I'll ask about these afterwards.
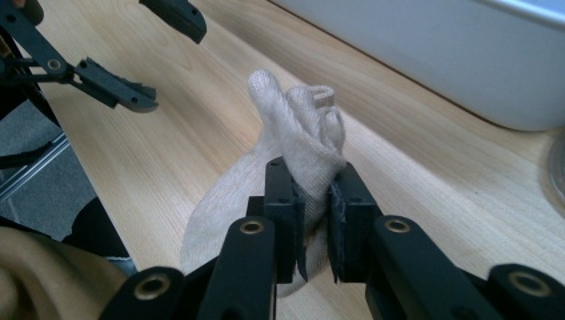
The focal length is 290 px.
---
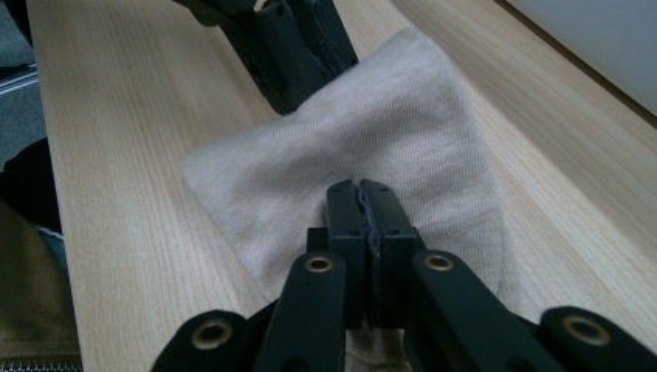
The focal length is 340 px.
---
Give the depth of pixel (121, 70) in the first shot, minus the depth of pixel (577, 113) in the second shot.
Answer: 0.145 m
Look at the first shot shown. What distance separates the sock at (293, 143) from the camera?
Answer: 0.084 m
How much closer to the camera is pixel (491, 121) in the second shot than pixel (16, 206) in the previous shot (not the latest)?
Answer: 0.996 m
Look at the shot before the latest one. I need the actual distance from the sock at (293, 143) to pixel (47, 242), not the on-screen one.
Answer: 0.291 m
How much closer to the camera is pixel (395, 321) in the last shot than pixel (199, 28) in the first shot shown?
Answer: 0.101 m
